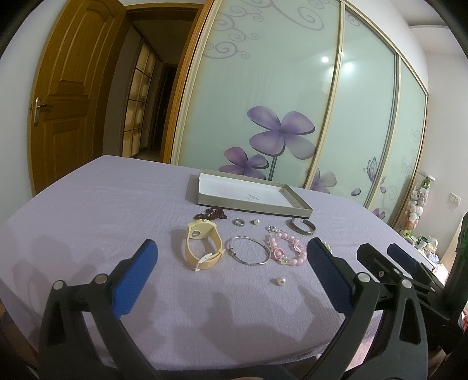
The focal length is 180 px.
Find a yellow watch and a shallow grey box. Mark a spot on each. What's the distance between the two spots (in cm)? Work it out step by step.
Yellow watch: pixel (202, 229), depth ≈ 26.7 cm
Shallow grey box: pixel (220, 189), depth ≈ 49.2 cm
Offset in the image plane ≈ 6.3 cm
Depth offset = 49.2 - 26.7 = 22.5 cm
Distance = √(offset in the image plane² + depth offset²) = √(6.3² + 22.5²) = 23.4 cm
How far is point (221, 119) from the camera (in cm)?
87.6
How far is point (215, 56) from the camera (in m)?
0.73
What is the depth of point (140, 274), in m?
0.08
